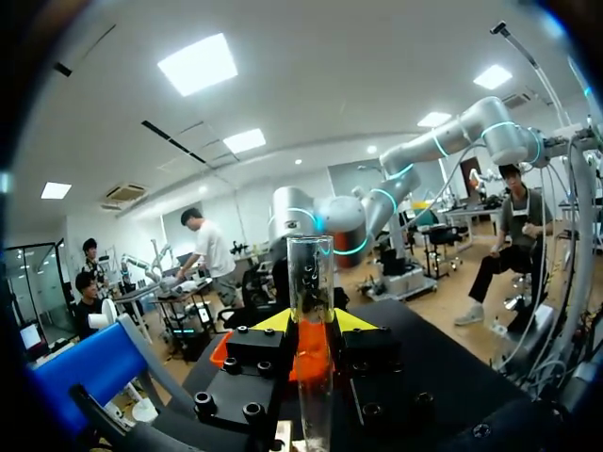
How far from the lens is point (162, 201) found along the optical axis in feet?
11.970

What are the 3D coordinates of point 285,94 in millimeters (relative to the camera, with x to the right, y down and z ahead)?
(-307, -1656, 1907)

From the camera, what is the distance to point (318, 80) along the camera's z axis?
5.718ft

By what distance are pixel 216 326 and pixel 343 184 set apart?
455.4cm

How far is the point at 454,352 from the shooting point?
289 millimetres

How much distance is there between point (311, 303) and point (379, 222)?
1.446ft

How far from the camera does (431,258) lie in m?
2.996

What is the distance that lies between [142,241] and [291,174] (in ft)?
15.283

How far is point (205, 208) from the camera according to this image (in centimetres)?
502.8

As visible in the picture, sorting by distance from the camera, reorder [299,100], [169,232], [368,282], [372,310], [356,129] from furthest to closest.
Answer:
[169,232] → [356,129] → [368,282] → [299,100] → [372,310]

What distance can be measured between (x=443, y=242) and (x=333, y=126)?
8.466 feet

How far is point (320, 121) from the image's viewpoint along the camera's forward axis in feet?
9.224

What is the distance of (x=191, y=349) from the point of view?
5.538 ft

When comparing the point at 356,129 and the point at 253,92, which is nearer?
the point at 253,92

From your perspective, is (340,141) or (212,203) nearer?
(340,141)

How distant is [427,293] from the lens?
1.974 meters

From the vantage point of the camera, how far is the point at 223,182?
414.1cm

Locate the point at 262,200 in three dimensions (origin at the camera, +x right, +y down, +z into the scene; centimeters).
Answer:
(-128.5, -94.0, 511.3)

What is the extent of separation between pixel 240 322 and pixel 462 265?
2.981m

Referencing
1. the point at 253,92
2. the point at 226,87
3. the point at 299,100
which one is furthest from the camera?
the point at 299,100

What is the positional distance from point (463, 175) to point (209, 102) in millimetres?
7124

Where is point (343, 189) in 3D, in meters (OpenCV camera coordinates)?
(0.877, -1.254, 5.313)

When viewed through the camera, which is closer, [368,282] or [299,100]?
[299,100]
